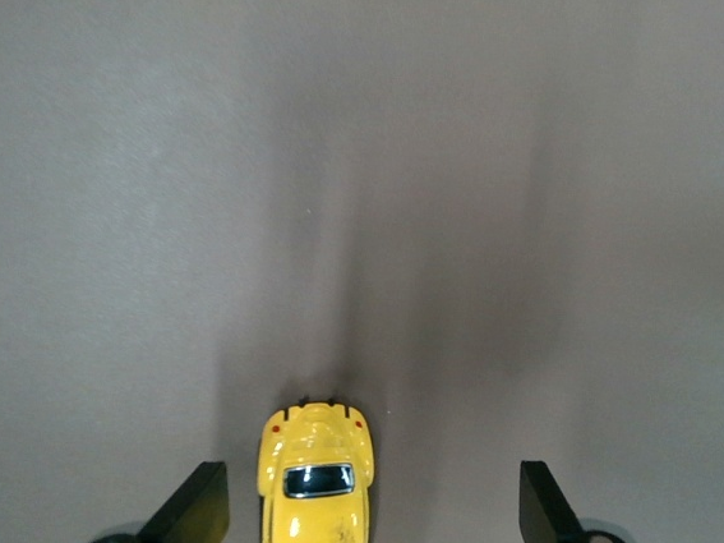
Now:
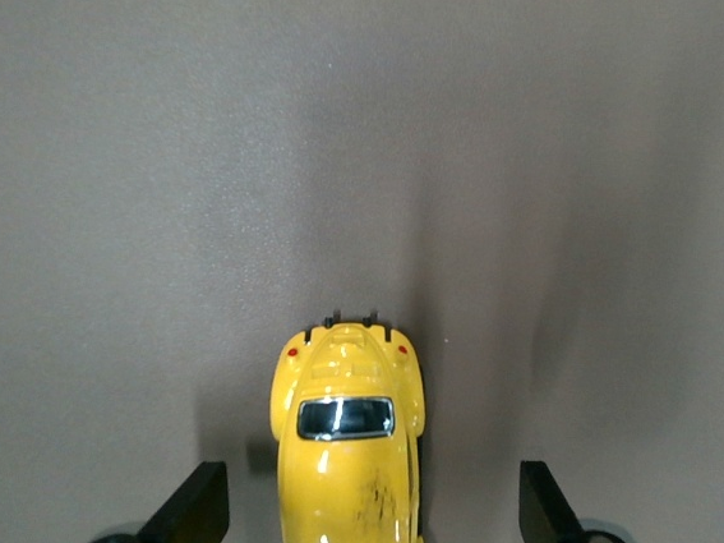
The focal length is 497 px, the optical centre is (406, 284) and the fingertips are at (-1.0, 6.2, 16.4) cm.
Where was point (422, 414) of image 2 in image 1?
[372, 473]
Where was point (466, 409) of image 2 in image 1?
[403, 465]
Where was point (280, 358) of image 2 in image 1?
[265, 433]
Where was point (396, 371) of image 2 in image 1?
[353, 441]
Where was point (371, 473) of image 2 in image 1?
[337, 520]
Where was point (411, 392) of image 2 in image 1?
[365, 457]
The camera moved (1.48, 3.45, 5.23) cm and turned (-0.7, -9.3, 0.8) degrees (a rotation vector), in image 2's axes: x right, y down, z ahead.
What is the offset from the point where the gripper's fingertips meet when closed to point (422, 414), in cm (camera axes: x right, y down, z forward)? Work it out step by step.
In image 1: (372, 473)
Lens distortion: small
Without the rotation = (372, 473) rotated by (0.7, 9.3, -0.8) degrees = (455, 466)
Disparity in y = 466 - 414 = 52 px
Pixels from centre = 466 - 284 = 182 px
Depth = (focal length * move down - pixels from centre * move ahead) / disparity = (497 * 3.45 - 182 * 5.23) / 52 = (1714.65 - 951.86) / 52 = 762.79 / 52 = 14.7 cm
Right of the camera = (x - centre x) * depth / focal length = (422 - 406) * 14.7 / 497 = 0.5 cm
Down from the camera = (y - centre y) * depth / focal length = (414 - 284) * 14.7 / 497 = 3.8 cm
From the fingertips = (right, down, depth) - fingertips = (0.5, 3.8, 14.7) - (-1.0, 6.2, 16.4) = (1.5, -2.4, -1.7) cm
Between the fingers? no
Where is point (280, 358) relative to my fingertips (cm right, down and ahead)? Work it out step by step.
In image 1: (265, 433)
Lens distortion: small
Without the rotation = (265, 433) rotated by (0.7, 9.3, -0.8) degrees = (351, 423)
Disparity in x = 351 - 280 = 71 px
Pixels from centre = 351 - 406 = -55 px
Depth = (focal length * move right - pixels from centre * move ahead) / disparity = (497 * 1.48 - (-55) * 5.23) / 71 = (735.56 - (-287.65)) / 71 = 1023.21 / 71 = 14.4 cm
Right of the camera = (x - centre x) * depth / focal length = (280 - 406) * 14.4 / 497 = -3.7 cm
Down from the camera = (y - centre y) * depth / focal length = (358 - 284) * 14.4 / 497 = 2.1 cm
From the fingertips = (right, down, depth) - fingertips = (-3.7, 2.1, 14.4) - (-1.0, 6.2, 16.4) = (-2.7, -4.1, -2.0) cm
Between the fingers? no
